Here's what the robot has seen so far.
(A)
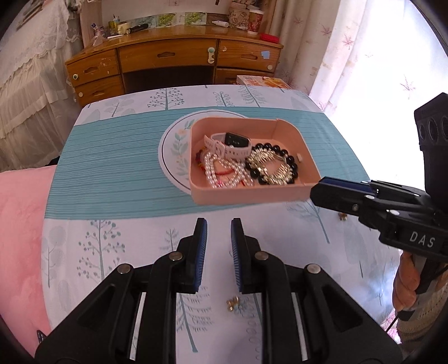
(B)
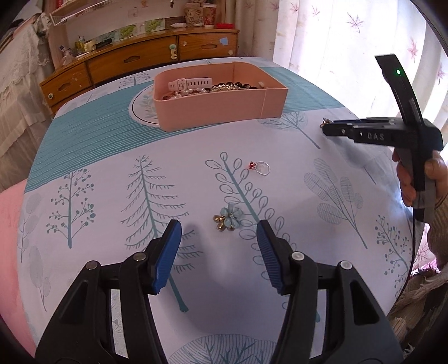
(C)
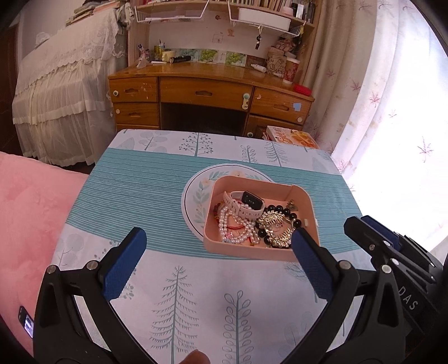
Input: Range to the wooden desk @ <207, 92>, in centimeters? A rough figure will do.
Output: Estimated at 80 centimetres.
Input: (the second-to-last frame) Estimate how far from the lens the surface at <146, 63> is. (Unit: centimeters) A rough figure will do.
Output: Around 69 centimetres.
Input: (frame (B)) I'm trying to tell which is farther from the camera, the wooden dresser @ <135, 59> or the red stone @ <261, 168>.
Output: The wooden dresser is deeper.
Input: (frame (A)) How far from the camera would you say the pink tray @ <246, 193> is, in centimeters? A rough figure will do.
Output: It's roughly 20 centimetres from the lens.
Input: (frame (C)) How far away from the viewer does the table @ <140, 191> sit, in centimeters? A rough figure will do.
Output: Close to 30 centimetres.
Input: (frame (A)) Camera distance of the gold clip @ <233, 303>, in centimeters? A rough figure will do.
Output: Approximately 16 centimetres.
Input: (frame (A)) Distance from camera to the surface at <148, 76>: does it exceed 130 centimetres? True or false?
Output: false
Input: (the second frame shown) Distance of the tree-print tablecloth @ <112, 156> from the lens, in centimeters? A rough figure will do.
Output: Approximately 18 centimetres.
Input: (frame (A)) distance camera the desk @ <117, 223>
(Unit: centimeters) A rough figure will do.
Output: It's about 19 centimetres away.
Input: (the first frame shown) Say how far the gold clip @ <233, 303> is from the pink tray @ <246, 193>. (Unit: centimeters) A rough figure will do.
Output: 13 centimetres or so.
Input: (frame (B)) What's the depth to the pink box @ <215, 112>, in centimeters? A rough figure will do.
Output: It's 20 centimetres away.
